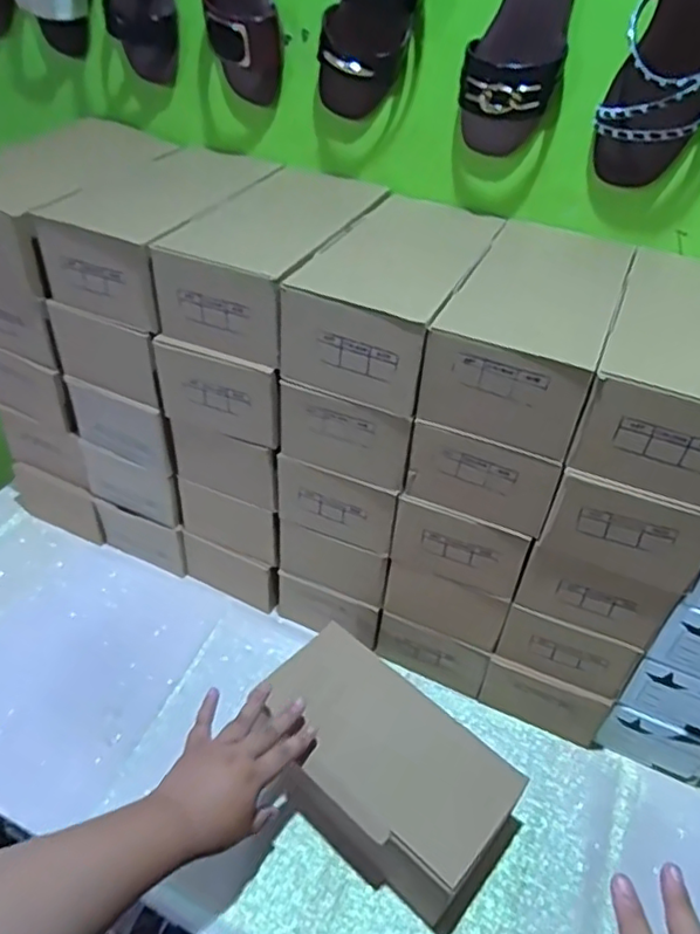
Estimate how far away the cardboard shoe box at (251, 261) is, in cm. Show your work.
Edge pixels: (162, 334), (384, 192)
Real size: about 29.7 cm
Size in pixels = sqrt((384 - 162)^2 + (334 - 192)^2) = 264 px
Focal length: about 670 px
Distance = focal length * real size / size in pixels = 670 * 29.7 / 264 = 75.4 cm
